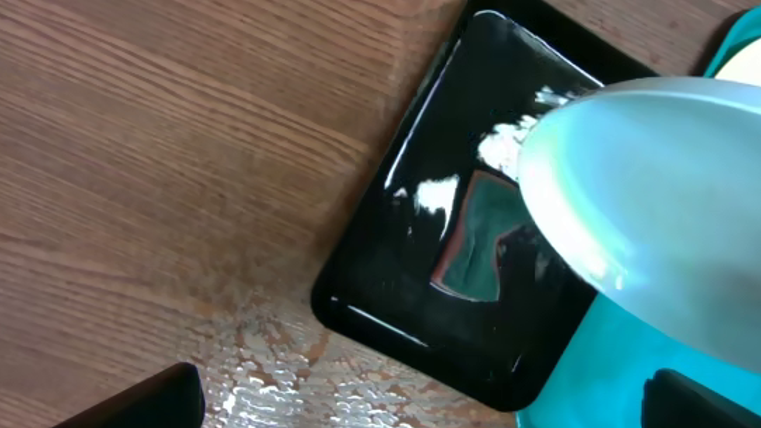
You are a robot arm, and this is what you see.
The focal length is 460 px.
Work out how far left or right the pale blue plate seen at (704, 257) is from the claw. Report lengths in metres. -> That's 0.144 m to the right.
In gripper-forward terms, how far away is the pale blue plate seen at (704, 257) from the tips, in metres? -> 0.132 m more.
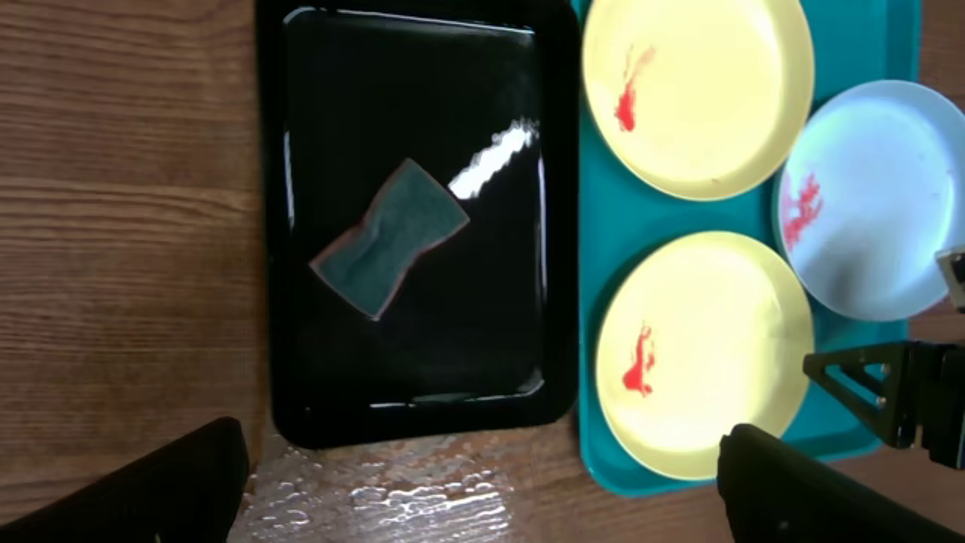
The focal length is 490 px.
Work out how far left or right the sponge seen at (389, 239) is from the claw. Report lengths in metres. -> That's 0.058 m to the left.
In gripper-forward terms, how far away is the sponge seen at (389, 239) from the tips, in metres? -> 0.207 m more.
